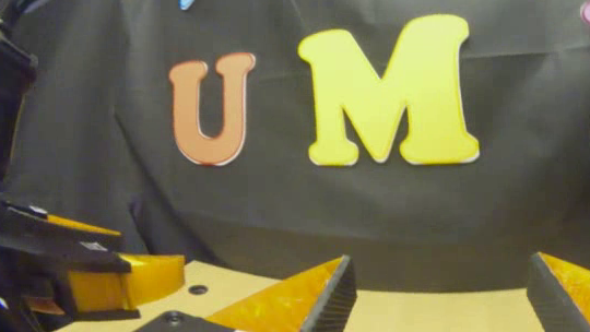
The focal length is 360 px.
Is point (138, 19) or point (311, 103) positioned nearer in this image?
point (311, 103)

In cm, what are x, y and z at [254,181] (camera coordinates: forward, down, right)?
(83.0, 4.1, -9.7)

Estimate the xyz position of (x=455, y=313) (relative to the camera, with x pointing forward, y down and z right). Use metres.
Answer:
(0.578, 0.326, 0.270)

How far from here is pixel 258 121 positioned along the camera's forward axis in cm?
80.0

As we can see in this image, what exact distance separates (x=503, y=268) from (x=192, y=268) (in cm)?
81.3

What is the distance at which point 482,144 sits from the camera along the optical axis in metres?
0.546

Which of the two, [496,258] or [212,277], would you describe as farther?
[212,277]

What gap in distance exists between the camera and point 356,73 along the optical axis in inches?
25.66

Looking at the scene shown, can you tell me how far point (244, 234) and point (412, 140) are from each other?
495 millimetres

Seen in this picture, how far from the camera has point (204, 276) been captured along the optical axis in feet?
3.022

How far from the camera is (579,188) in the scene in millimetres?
467

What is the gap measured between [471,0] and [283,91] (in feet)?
1.405

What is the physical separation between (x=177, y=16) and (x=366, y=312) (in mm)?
937

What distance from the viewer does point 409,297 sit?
2.238 feet

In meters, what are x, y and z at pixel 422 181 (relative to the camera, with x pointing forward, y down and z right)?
(0.619, 0.033, 0.227)

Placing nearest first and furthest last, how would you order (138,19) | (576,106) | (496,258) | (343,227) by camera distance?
1. (576,106)
2. (496,258)
3. (343,227)
4. (138,19)

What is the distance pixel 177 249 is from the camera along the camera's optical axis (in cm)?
103.7

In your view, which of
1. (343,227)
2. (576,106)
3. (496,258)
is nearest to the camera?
(576,106)

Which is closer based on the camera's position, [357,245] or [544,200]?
[544,200]

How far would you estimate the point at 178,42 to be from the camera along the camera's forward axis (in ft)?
2.939

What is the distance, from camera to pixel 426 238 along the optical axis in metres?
0.637

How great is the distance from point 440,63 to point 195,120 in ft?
1.982

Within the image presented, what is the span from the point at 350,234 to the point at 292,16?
52.7 cm
